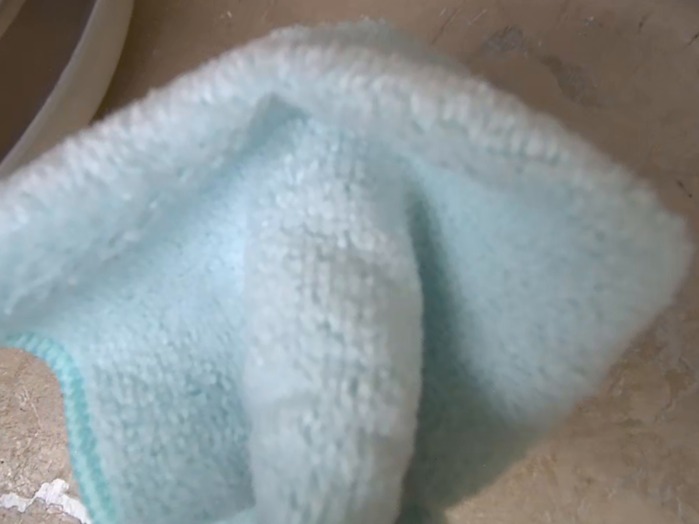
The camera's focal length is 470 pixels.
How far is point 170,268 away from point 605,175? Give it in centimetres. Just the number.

6.1

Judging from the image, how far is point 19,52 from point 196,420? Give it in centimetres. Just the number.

13.3

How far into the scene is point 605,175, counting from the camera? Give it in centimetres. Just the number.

6.2

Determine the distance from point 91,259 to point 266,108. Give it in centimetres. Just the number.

3.0

